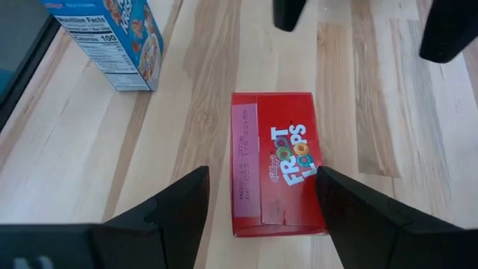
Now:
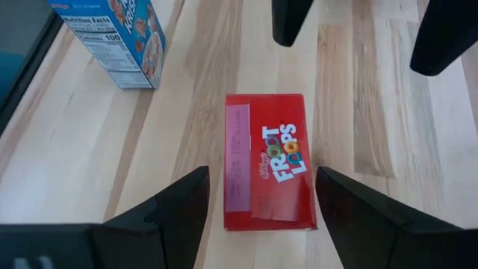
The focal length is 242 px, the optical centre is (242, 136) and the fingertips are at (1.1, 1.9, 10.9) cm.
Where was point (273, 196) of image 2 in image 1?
[284, 200]
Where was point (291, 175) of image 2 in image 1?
[301, 179]
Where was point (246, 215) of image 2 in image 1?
[256, 220]
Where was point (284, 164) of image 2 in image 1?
[295, 166]
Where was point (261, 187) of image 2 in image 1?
[271, 191]
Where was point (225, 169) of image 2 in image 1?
[232, 171]
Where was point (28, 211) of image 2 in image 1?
[27, 211]
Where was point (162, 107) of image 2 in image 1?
[161, 110]
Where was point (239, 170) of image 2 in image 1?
[247, 173]
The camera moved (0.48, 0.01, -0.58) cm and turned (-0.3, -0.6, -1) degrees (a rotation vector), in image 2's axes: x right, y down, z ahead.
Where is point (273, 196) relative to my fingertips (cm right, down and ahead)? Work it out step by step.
In image 1: (284, 200)
Lens distortion: small
Corrected for the turn = (284, 200) rotated by (0.3, 0.6, 1) degrees = (285, 200)
Shift in x = 285 - 273 = 12 px
Pixels from centre = 285 - 242 = 43 px
Depth = (focal length * move right - pixels from centre * move ahead) / shift = (242 * 0.48 - 43 * (-0.58)) / 12 = (116.16 - (-24.94)) / 12 = 141.1 / 12 = 11.8 cm
Right of the camera = (x - centre x) * depth / focal length = (273 - 242) * 11.8 / 242 = 1.5 cm
Down from the camera = (y - centre y) * depth / focal length = (196 - 136) * 11.8 / 242 = 2.9 cm
Offset = (right, down, depth) - fingertips = (1.5, 2.9, 11.8) - (1.1, 1.9, 10.9) = (0.4, 1.0, 0.9) cm
Would the fingertips close on that exact spot? maybe
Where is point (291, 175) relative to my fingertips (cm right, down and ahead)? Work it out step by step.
In image 1: (301, 179)
Lens distortion: small
Corrected for the turn = (301, 179) rotated by (0.3, 0.6, 1) degrees = (303, 179)
Shift in x = 303 - 291 = 12 px
Pixels from centre = 303 - 242 = 61 px
Depth = (focal length * move right - pixels from centre * move ahead) / shift = (242 * 0.48 - 61 * (-0.58)) / 12 = (116.16 - (-35.38)) / 12 = 151.54 / 12 = 12.6 cm
Right of the camera = (x - centre x) * depth / focal length = (291 - 242) * 12.6 / 242 = 2.6 cm
Down from the camera = (y - centre y) * depth / focal length = (175 - 136) * 12.6 / 242 = 2.0 cm
Offset = (right, down, depth) - fingertips = (2.6, 2.0, 12.6) - (1.1, 1.9, 10.9) = (1.5, 0.1, 1.7) cm
Would the fingertips close on that exact spot? no
